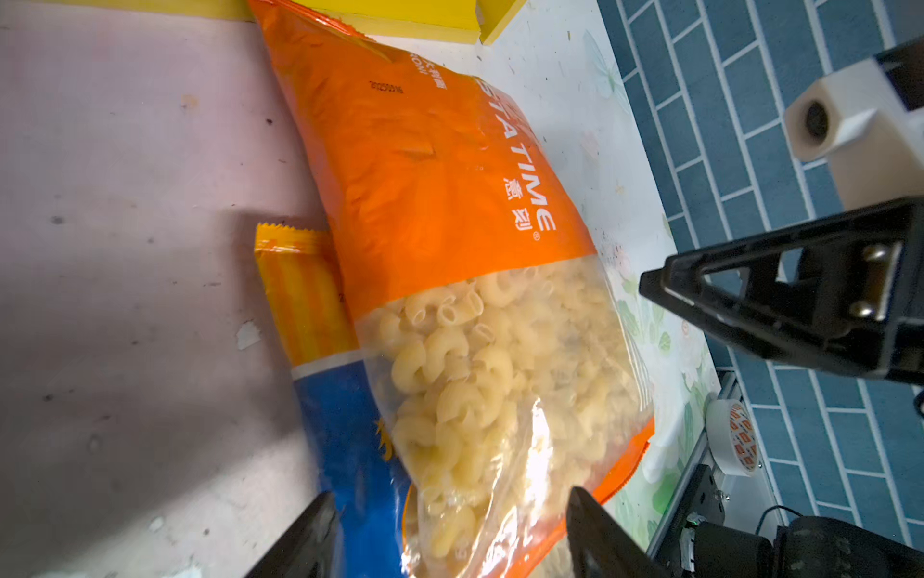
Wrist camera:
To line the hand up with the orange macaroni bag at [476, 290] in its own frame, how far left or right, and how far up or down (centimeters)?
right 1.4, up 3.2
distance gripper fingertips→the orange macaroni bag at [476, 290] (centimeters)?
8.0
